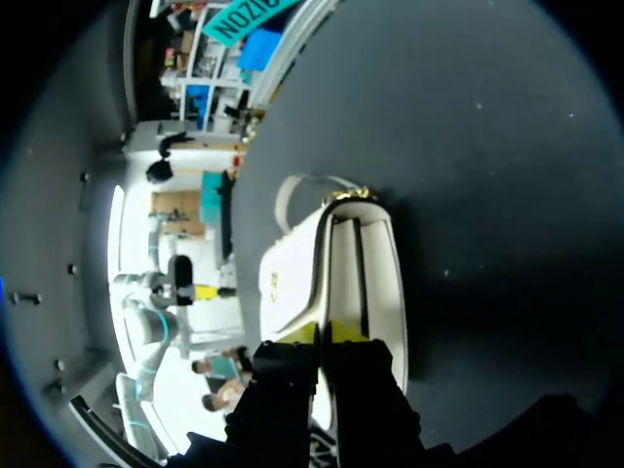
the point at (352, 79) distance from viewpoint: 17 centimetres
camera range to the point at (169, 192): 266 centimetres
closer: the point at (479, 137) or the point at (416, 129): The point at (479, 137)
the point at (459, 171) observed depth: 10 centimetres
